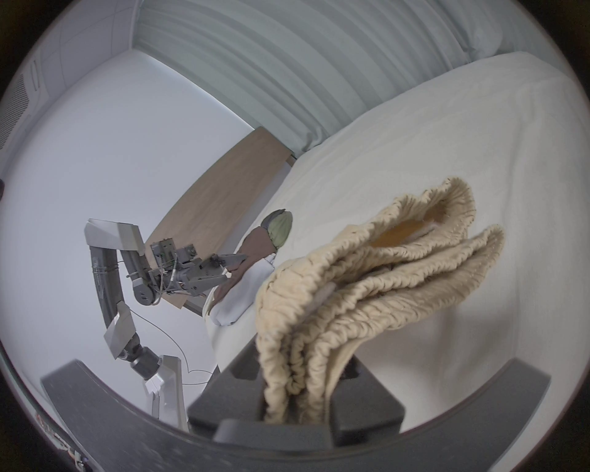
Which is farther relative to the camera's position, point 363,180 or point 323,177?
point 323,177

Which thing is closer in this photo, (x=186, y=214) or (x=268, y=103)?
(x=186, y=214)

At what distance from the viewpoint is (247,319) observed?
397mm

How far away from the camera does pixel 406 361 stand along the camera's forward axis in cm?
11.7

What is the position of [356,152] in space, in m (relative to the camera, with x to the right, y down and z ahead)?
(0.236, -0.317, 0.535)

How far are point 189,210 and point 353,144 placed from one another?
987 millimetres

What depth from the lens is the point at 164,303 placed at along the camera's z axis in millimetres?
745

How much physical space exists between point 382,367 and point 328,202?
1.359 ft

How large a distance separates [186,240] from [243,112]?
1163 millimetres

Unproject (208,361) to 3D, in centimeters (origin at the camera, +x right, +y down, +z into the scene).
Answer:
(-59.7, 87.3, 85.5)

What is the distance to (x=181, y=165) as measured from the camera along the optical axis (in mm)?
925

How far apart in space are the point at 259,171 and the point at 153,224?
84.5 cm

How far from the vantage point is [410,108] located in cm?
42.6

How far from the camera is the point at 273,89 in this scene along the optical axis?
3.040 ft

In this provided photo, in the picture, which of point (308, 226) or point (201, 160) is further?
point (201, 160)

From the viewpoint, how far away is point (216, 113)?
3.577 feet

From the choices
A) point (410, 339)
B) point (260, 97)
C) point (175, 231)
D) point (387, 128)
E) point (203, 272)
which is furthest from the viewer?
point (260, 97)

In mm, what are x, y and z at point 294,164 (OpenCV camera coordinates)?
(4, -623, 1306)

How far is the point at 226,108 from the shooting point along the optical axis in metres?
1.144

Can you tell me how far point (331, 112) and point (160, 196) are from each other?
1317 mm

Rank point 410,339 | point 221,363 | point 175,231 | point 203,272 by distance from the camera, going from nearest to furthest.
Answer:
point 410,339 → point 203,272 → point 221,363 → point 175,231

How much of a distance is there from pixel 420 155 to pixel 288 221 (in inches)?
17.86

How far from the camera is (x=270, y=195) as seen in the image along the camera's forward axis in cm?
122.7
